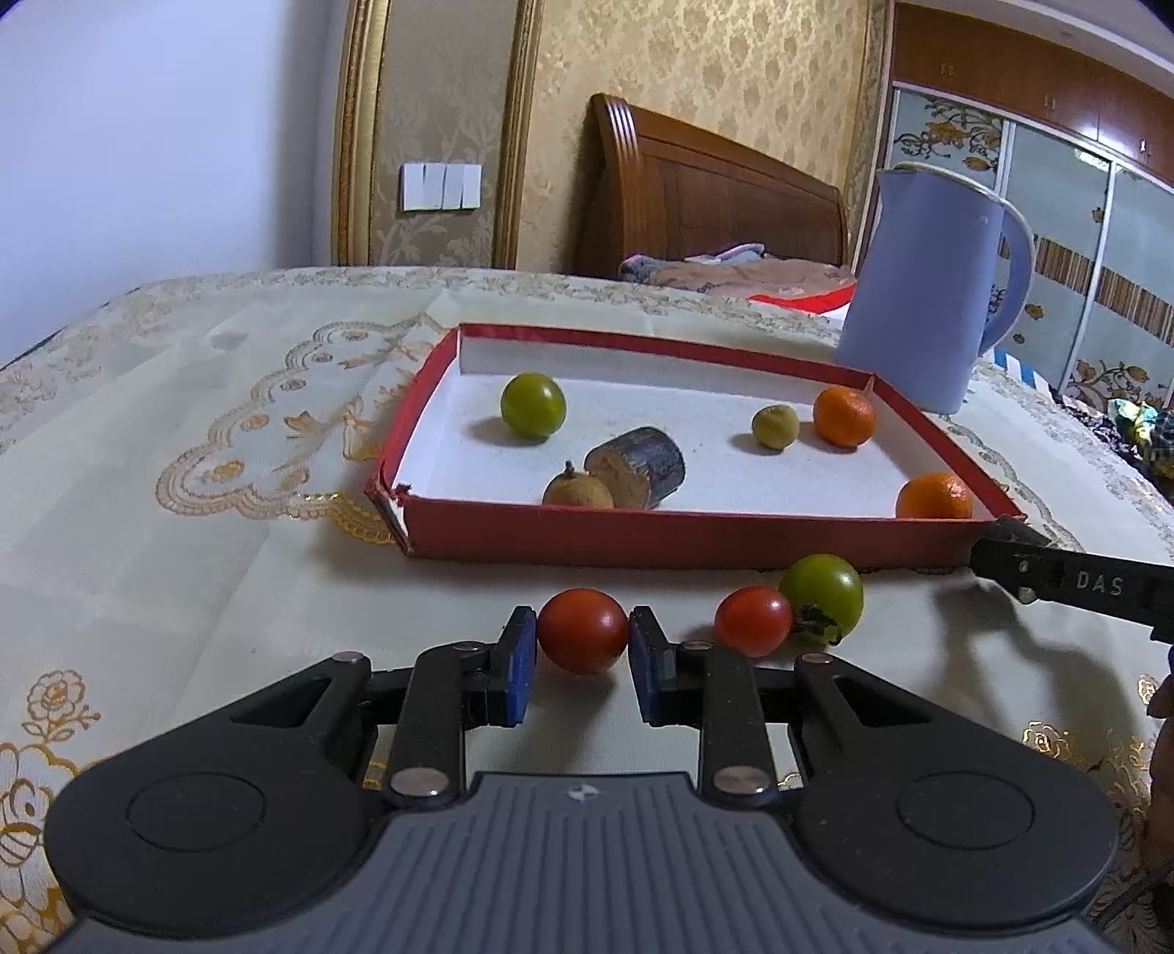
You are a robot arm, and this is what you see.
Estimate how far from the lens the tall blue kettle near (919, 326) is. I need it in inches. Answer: 17.0 in from the camera.
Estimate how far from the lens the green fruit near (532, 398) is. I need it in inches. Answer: 11.1 in from the camera.
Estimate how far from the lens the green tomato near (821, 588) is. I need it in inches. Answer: 7.2 in from the camera.
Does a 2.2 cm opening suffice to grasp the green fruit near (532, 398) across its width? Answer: No
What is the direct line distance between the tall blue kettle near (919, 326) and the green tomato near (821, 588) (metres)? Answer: About 0.387 m apart.
